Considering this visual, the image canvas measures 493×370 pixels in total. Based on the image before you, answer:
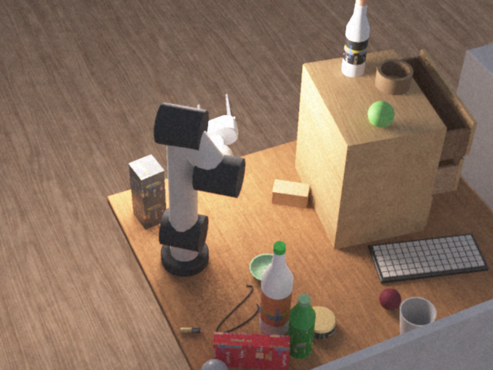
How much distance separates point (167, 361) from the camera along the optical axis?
3337 mm

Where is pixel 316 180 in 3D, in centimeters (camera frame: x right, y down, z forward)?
(19.8, -1.2, 256.6)

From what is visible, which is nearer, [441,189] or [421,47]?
[441,189]

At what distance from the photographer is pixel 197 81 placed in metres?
4.521

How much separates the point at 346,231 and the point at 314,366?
411 mm

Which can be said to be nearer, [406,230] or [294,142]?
[406,230]

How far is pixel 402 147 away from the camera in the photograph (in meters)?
2.318

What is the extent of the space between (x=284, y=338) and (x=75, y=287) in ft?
5.163

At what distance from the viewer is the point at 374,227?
250.8 cm

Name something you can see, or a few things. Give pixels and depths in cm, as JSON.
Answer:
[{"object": "box", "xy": [148, 191], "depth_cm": 246.9}]

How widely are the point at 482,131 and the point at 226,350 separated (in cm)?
203.0

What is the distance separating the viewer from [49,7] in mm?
4956

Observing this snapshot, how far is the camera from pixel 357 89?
7.945 ft

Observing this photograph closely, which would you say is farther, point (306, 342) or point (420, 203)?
point (420, 203)

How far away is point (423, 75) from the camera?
101.03 inches

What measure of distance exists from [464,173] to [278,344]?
2.107m

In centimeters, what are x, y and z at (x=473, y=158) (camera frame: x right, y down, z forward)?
(97.9, -11.5, 394.8)

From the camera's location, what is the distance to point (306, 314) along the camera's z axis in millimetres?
2159
